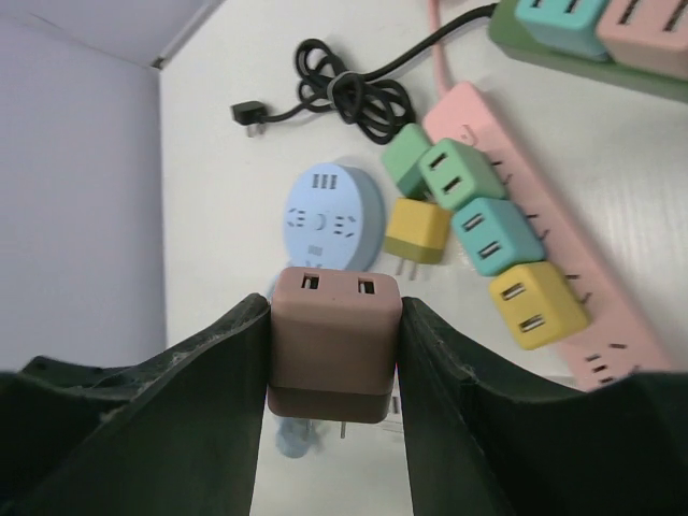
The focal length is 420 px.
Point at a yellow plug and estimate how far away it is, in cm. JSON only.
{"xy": [541, 311], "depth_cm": 20.1}
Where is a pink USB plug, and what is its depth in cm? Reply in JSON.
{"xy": [335, 317], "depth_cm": 12.1}
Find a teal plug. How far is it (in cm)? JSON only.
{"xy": [492, 231], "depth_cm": 21.8}
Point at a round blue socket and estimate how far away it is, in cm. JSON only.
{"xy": [335, 223], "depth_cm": 36.8}
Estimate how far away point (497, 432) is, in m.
0.05
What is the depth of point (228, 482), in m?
0.09
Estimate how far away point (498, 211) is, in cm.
22.4
